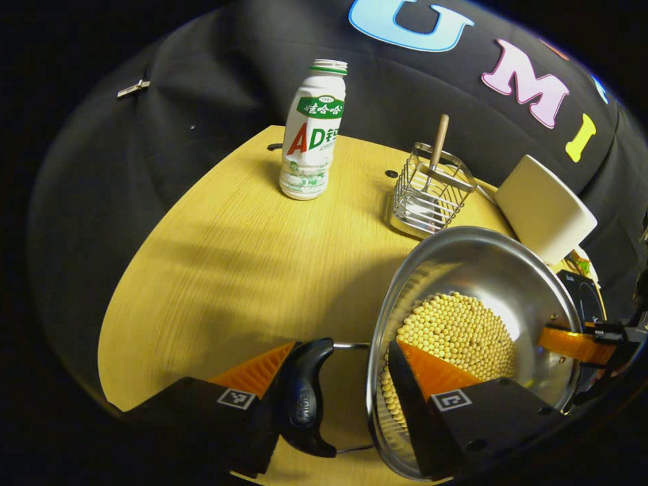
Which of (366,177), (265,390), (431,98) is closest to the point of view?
(265,390)

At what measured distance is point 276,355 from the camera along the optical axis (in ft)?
0.356

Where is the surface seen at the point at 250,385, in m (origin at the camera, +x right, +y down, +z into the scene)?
(-0.037, 0.073, 0.076)

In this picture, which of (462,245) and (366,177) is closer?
(462,245)

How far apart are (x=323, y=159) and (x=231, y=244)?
13.8 centimetres

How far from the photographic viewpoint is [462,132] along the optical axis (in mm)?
467

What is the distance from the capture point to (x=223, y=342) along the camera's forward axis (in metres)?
0.136

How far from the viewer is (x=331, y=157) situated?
0.759 ft

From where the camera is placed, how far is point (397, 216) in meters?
0.246

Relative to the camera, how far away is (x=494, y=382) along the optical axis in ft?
0.169

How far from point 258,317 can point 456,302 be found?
0.621 feet

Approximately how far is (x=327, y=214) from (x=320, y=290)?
0.361 ft

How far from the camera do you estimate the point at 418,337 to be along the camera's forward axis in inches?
6.20

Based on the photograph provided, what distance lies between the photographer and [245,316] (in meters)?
0.156

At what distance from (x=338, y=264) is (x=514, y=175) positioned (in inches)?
18.83

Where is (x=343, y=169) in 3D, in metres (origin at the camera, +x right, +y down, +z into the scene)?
(0.030, -0.139, 0.342)

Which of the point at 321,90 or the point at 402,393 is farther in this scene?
the point at 321,90

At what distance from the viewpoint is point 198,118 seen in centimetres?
42.7

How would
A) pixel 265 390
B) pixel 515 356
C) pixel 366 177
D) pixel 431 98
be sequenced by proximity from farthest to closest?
pixel 431 98, pixel 366 177, pixel 515 356, pixel 265 390

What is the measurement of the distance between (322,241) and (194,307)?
0.143m

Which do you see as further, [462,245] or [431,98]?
[431,98]

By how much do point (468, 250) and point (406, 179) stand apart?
0.401ft

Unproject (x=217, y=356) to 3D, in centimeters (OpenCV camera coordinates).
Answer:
(-8.3, 9.3, 12.7)
